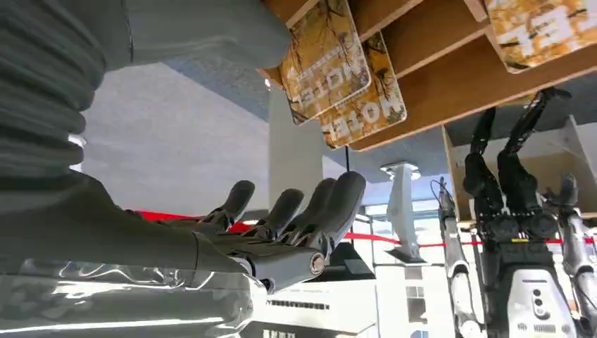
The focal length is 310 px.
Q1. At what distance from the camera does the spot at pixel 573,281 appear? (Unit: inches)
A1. 67.5 in.

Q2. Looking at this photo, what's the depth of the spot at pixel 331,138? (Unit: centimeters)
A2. 17.6 cm.

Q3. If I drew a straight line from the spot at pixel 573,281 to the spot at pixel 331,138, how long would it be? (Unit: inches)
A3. 89.4 in.

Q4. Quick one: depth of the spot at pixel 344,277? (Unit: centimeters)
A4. 105.7 cm.

